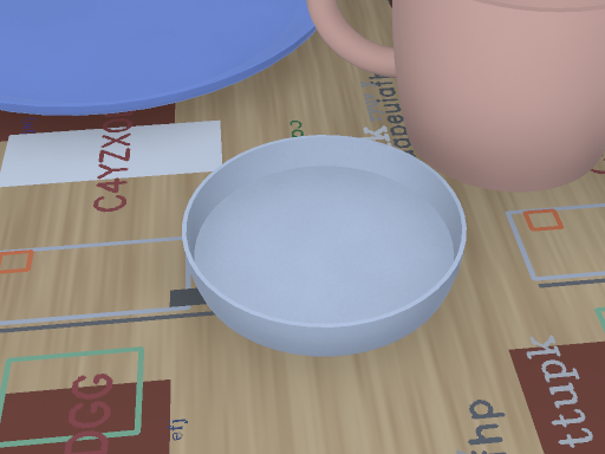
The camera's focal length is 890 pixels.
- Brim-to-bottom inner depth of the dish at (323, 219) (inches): 0.4 inches
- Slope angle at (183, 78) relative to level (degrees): 0°
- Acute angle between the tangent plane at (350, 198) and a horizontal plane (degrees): 0°
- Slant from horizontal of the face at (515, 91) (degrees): 86°
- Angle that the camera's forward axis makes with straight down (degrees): 47°
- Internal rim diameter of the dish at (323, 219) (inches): 3.0 inches
